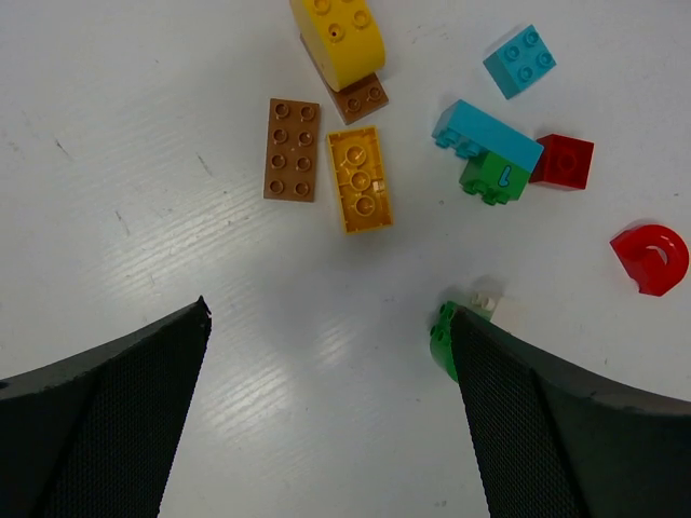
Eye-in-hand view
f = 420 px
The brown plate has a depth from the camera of 270 mm.
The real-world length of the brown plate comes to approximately 63 mm.
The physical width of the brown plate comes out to 32 mm.
